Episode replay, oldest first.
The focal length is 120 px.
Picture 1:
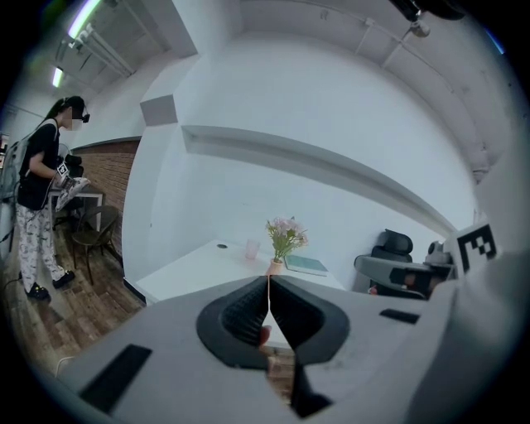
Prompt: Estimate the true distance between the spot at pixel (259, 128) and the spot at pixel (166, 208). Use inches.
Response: 33.1

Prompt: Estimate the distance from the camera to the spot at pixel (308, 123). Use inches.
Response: 25.4

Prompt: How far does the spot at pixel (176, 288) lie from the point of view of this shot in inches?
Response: 11.6

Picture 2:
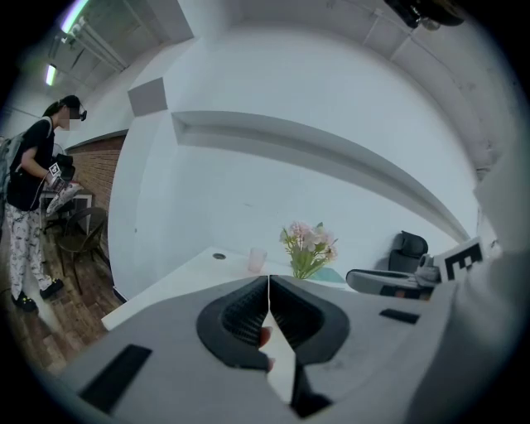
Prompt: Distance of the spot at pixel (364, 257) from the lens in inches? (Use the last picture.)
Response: 26.3

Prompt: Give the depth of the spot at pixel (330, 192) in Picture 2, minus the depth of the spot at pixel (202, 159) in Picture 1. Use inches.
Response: -6.7

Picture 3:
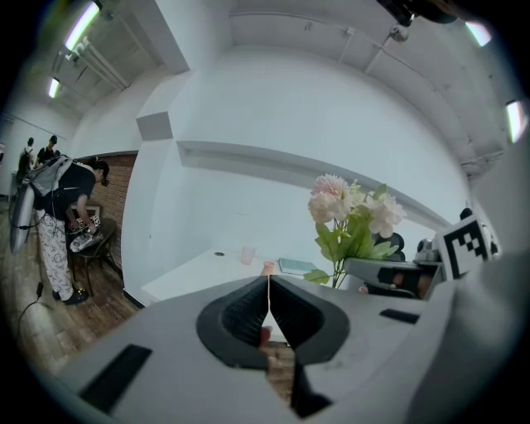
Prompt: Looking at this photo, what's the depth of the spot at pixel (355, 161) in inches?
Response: 28.6

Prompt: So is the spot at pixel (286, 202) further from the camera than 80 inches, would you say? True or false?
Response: False.

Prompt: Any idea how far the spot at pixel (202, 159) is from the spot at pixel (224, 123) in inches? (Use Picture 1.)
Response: 12.5

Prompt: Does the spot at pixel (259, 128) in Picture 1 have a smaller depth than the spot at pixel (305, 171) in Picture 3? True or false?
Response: True.

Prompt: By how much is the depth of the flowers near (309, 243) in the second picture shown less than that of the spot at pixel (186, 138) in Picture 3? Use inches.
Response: 18.8

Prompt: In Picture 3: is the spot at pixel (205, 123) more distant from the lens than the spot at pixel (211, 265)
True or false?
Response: True.

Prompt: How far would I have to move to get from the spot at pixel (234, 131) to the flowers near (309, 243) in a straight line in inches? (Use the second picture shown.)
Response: 29.6

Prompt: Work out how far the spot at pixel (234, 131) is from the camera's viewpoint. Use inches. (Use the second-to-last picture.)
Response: 26.4

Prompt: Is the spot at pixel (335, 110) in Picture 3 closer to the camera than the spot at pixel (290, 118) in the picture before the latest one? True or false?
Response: False.

